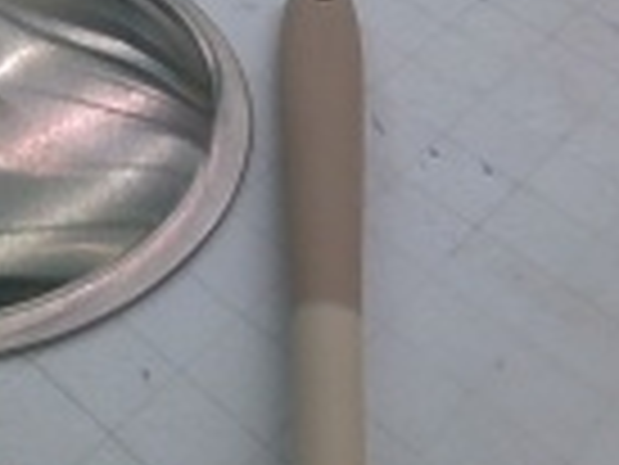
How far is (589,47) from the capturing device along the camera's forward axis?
290 millimetres

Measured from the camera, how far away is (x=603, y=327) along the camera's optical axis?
0.226m

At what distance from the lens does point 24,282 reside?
0.206 m

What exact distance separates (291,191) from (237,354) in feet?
0.138

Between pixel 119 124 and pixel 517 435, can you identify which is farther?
pixel 119 124

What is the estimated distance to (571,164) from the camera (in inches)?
10.13

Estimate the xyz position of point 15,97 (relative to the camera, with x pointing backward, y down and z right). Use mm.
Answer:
(-236, -33, -72)

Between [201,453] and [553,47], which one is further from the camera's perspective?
[553,47]

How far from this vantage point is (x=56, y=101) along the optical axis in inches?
9.34

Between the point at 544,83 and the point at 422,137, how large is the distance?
0.045m

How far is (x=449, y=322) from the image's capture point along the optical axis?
0.721 feet

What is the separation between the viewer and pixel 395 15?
28.7 cm

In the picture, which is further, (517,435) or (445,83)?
(445,83)

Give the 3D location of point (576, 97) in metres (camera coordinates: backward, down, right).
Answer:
(-0.275, -0.038, 0.073)

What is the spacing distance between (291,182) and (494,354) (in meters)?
0.060

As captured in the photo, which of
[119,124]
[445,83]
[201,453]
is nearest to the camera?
[201,453]

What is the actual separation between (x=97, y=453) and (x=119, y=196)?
6.3 centimetres

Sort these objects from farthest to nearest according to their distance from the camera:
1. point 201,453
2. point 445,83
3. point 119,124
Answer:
point 445,83 > point 119,124 > point 201,453

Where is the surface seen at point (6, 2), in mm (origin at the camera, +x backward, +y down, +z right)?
(-258, -62, -82)

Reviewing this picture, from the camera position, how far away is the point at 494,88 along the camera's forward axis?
0.893 ft

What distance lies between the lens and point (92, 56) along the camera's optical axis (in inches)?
9.83

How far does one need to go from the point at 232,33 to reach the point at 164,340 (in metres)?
0.103
